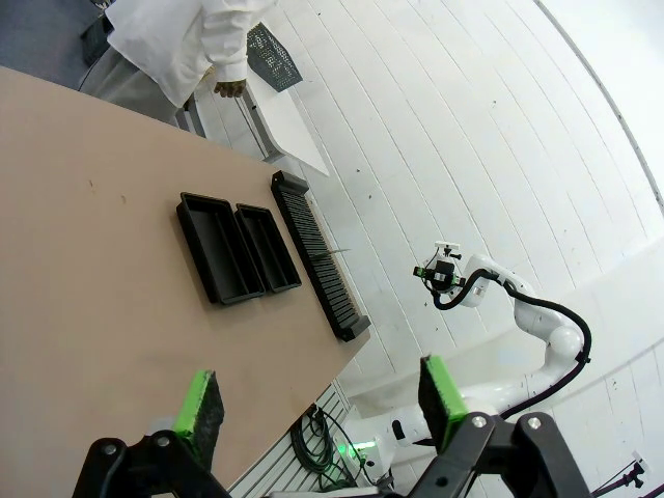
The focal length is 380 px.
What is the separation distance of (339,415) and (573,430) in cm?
160.7

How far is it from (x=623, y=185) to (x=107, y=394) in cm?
239.7

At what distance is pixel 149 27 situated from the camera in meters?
0.942

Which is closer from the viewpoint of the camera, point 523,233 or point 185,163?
point 185,163

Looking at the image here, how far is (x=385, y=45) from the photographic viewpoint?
214.7cm

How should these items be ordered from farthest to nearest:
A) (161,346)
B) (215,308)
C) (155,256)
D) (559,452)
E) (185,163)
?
(185,163) → (215,308) → (155,256) → (161,346) → (559,452)

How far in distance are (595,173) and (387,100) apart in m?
1.317

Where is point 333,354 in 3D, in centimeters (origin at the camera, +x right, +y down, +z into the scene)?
(0.7, 23.8, 86.4)

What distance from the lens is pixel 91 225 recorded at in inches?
15.50

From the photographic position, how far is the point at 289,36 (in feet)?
7.654

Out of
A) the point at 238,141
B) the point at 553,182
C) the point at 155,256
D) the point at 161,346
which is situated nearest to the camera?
the point at 161,346

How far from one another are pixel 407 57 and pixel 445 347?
176.4 centimetres

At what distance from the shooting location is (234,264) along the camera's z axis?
649mm

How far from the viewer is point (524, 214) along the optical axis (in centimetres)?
186.9

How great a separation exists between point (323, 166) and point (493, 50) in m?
1.361

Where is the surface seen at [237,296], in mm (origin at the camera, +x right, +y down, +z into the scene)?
(-148, 68, 581)

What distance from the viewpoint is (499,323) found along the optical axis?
1902 mm

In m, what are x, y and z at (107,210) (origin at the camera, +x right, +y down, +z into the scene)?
(-0.291, -0.057, 0.428)

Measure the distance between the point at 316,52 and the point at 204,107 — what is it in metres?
0.923

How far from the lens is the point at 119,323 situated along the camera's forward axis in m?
0.376

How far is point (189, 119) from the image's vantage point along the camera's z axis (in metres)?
2.505

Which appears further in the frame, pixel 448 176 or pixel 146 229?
pixel 448 176

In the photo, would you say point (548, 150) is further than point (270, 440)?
Yes
